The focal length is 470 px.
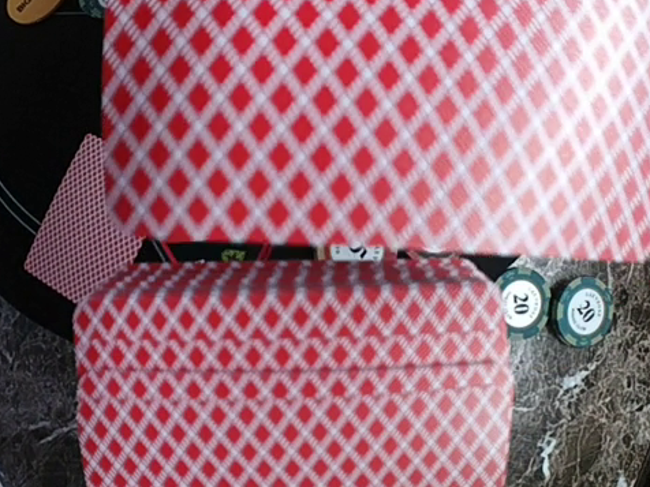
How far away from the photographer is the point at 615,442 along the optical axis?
0.788 feet

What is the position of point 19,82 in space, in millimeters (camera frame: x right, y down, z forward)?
(-189, -104, 238)

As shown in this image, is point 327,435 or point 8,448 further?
point 8,448

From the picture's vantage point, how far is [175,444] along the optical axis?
58 millimetres

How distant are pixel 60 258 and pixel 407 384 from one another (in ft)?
0.769

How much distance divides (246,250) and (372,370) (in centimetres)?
18.0

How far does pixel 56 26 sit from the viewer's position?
0.789 ft

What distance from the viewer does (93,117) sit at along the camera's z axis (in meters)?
0.238

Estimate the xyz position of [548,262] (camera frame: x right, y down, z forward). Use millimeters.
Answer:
(126, 10, 244)

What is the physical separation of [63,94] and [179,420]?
25.2 centimetres

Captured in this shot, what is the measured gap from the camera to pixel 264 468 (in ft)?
0.194

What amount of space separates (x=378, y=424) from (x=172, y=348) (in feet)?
0.097

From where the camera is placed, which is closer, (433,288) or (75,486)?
(433,288)

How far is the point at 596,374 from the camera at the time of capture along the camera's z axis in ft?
0.794

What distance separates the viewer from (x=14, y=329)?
233 mm

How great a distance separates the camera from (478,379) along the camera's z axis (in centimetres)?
6.1

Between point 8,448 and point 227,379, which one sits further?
point 8,448

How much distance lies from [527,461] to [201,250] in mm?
222

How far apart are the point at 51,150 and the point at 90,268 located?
0.075m

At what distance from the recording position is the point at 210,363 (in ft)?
0.194

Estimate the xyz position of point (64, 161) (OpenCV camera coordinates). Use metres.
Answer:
(-0.148, -0.048, 0.236)
